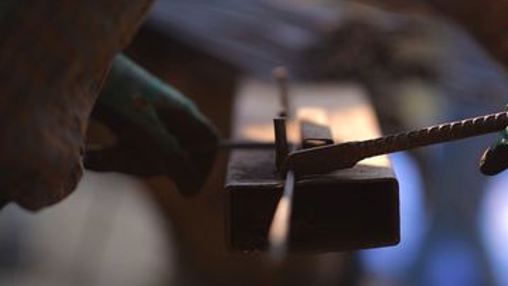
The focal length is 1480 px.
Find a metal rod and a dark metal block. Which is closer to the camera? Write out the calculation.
Metal rod: at (282, 220), depth: about 121.0 cm
Dark metal block: at (314, 196), depth: about 143.4 cm
Comparison: 121.0 < 143.4
Closer: metal rod
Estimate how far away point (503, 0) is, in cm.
117.5
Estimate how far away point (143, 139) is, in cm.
163.2
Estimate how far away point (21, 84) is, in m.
1.290
